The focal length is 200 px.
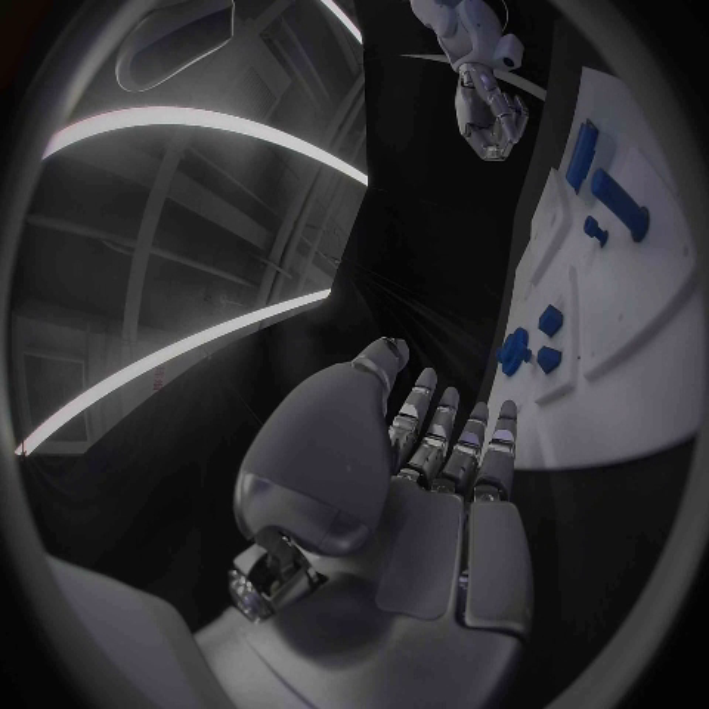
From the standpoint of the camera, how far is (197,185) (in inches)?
59.70

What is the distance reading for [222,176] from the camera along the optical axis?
1.72 m

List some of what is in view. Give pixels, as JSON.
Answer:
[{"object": "board", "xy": [621, 370]}]

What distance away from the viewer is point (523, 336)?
19.5 centimetres

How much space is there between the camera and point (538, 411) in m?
0.13
